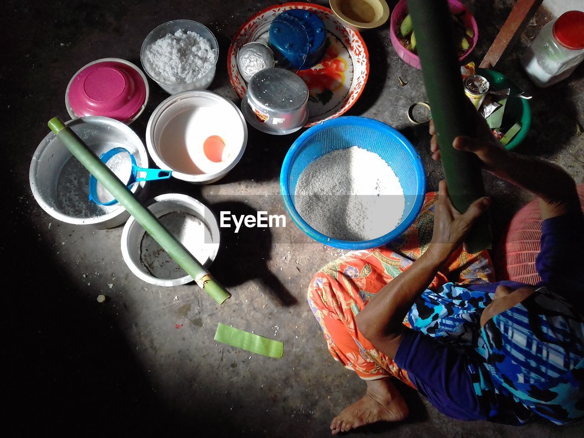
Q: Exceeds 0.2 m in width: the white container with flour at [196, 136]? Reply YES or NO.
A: YES
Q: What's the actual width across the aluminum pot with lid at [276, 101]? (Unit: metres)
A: about 0.17 m
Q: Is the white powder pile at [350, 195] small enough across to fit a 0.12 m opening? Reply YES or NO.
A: NO
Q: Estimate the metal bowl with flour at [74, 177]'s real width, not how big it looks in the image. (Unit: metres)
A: about 0.28 m
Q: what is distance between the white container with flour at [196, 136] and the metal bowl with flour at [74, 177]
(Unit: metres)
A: about 0.32 m
